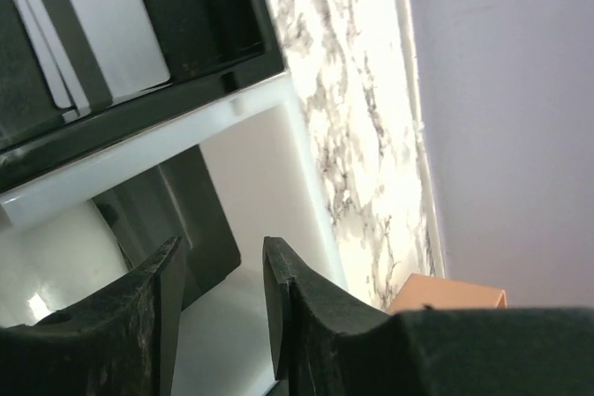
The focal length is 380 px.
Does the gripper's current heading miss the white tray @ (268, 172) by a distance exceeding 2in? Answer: nope
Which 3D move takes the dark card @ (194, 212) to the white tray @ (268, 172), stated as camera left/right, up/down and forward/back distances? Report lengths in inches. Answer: right 1.6in, up 0.8in, back 1.3in
